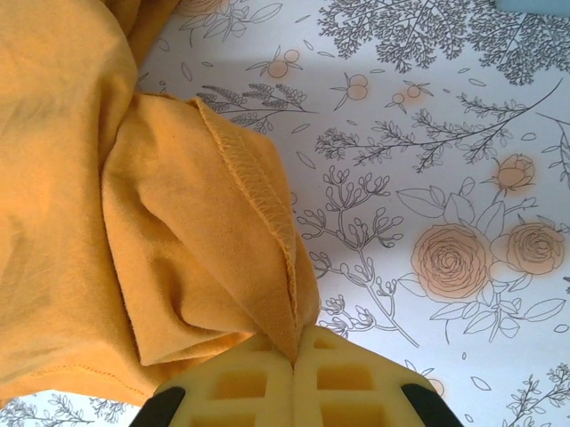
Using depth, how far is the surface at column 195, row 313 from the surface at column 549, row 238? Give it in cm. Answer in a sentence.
The segment joining the surface at column 195, row 313 and the surface at column 549, row 238 has a length of 17.5cm.
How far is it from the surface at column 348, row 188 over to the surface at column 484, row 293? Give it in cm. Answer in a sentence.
The surface at column 348, row 188 and the surface at column 484, row 293 sit about 8.7cm from each other.
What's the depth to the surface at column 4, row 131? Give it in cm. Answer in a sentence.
From the viewpoint of this photo, the surface at column 4, row 131 is 12.9cm away.
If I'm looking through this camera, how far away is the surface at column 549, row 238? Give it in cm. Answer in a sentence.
From where the picture was taken, the surface at column 549, row 238 is about 17.2cm away.
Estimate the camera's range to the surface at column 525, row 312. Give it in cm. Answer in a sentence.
Relative to the camera, the surface at column 525, row 312 sits at a depth of 17.1cm.
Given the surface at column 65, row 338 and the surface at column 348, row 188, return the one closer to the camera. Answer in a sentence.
Of the surface at column 65, row 338 and the surface at column 348, row 188, the shallower in depth is the surface at column 65, row 338.
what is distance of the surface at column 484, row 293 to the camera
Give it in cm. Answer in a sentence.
The scene depth at the surface at column 484, row 293 is 17.4cm.
